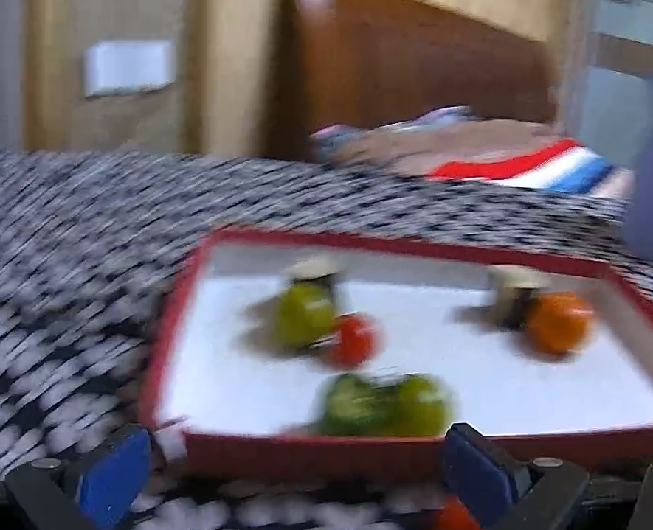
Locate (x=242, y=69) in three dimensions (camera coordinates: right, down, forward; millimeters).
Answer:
(-192, -459, 1227)

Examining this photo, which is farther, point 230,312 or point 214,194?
point 214,194

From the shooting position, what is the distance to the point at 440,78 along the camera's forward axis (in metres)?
1.695

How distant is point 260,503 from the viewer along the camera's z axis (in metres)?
0.210

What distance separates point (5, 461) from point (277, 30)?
1254mm

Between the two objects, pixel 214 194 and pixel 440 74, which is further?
pixel 440 74

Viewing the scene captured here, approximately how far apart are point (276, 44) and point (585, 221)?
2.991ft

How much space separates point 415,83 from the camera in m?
1.596

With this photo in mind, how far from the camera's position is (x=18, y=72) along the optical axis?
0.808 m

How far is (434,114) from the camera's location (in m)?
1.653

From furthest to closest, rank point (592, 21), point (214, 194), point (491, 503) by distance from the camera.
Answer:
point (592, 21) → point (214, 194) → point (491, 503)

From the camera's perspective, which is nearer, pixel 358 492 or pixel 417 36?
pixel 358 492

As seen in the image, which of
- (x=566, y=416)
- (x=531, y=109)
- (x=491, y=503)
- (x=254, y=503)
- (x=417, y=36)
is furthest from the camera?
(x=531, y=109)

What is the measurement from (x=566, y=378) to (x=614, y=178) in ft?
6.595

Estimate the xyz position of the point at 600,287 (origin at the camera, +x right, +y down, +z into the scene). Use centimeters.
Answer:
(22.3, 1.6, 41.0)

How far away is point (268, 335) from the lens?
31.9 cm

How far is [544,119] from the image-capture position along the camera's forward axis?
2.464 m

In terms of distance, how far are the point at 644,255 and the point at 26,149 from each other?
3.147 feet

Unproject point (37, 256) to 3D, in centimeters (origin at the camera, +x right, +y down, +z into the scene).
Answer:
(-22.4, -0.9, 38.9)

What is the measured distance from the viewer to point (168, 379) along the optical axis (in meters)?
0.240

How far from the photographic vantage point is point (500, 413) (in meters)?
0.279

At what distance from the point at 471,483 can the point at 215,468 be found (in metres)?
0.128

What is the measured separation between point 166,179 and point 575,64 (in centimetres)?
315.1
